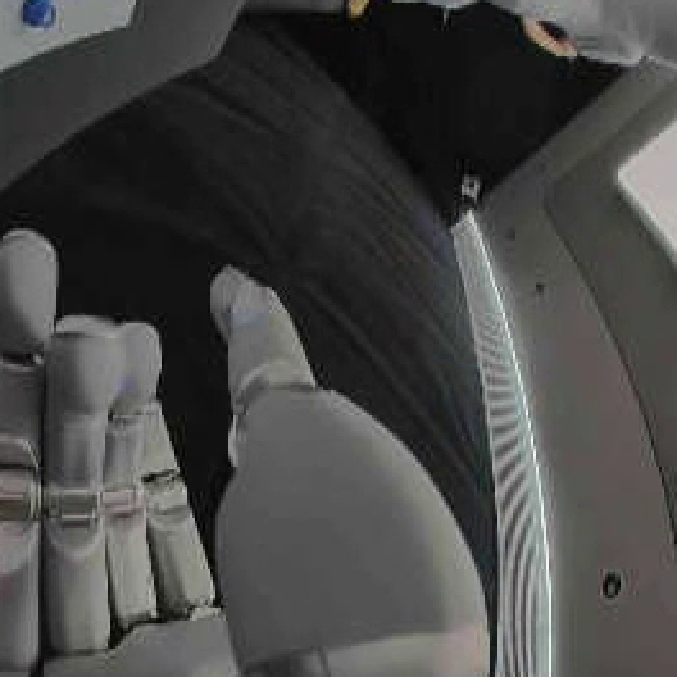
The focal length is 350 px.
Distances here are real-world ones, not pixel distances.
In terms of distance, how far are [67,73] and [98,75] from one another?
0.067 metres

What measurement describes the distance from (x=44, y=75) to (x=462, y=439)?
1.601m

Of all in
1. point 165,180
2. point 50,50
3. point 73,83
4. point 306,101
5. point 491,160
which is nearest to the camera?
point 50,50

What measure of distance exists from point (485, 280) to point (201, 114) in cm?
208.9

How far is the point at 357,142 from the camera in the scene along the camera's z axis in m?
2.196

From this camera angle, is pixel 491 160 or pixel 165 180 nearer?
pixel 165 180

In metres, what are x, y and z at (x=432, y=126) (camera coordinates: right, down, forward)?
(0.864, -1.430, 2.875)

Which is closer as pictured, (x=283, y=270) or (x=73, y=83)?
(x=73, y=83)

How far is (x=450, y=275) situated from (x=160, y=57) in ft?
7.141

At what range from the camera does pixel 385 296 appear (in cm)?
147.5

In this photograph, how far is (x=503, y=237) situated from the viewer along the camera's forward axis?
8.671 ft

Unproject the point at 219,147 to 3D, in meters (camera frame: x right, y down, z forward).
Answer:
(-0.369, -0.537, 1.094)

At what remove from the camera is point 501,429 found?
5.713 ft

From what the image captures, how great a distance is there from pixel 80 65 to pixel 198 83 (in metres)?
1.159

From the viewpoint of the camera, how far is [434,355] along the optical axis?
63.01 inches

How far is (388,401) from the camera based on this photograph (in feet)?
3.822

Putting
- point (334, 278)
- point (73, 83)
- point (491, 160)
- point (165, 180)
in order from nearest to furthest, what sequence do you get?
1. point (73, 83)
2. point (165, 180)
3. point (334, 278)
4. point (491, 160)

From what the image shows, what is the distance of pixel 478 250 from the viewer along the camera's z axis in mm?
2771

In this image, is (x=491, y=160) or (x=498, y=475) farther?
(x=491, y=160)

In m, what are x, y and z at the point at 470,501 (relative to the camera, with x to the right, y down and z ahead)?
(0.566, 0.496, 1.351)

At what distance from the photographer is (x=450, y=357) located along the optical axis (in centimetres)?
174.1

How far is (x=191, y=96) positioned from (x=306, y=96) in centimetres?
100.7

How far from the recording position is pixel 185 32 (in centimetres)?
45.3
